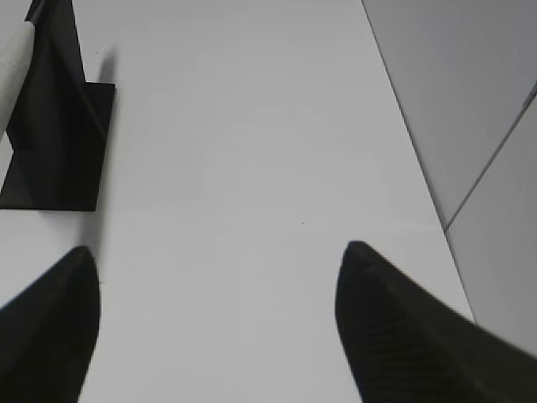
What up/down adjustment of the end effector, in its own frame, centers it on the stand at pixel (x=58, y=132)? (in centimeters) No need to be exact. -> down by 5
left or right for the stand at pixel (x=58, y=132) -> left
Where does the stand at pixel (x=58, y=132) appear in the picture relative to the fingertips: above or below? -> above
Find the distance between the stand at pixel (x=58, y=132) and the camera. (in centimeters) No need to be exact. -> 39
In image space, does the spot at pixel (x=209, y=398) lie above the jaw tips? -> no
